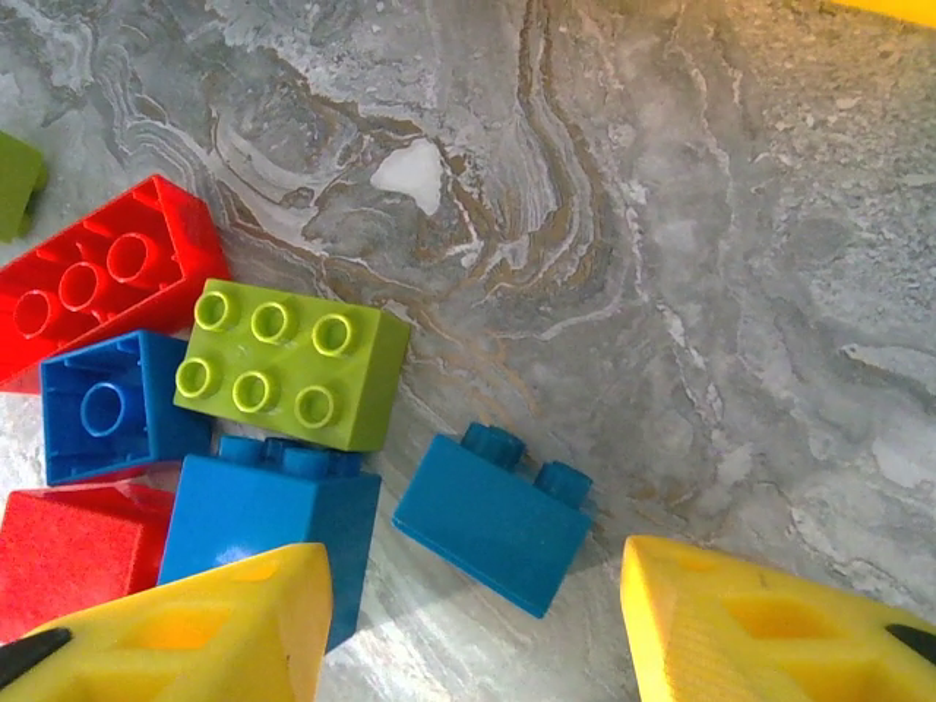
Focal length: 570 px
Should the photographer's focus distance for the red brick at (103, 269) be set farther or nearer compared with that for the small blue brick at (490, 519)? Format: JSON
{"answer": "farther"}
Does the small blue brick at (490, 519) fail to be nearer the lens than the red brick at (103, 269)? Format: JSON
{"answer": "no"}
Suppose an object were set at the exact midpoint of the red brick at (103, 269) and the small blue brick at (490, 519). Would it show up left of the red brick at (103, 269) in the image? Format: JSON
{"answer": "no"}
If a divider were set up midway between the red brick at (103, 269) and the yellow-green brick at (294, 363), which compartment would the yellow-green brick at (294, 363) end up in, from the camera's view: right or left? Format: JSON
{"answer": "right"}
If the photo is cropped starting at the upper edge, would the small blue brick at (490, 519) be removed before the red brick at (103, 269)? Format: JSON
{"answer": "no"}
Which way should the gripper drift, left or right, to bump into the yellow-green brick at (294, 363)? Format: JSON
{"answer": "left"}
